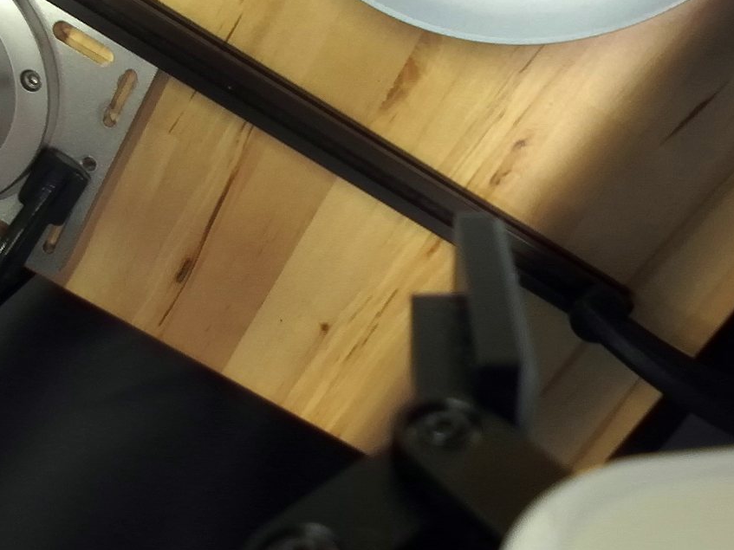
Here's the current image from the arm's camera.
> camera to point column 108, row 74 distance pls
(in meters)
0.411 meters
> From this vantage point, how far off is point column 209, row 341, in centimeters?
46.8 centimeters
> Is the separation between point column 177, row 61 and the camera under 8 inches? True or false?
false
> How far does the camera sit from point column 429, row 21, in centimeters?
37.1 centimeters
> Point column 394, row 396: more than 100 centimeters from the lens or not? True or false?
false
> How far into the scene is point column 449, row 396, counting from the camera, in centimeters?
10.8 centimeters
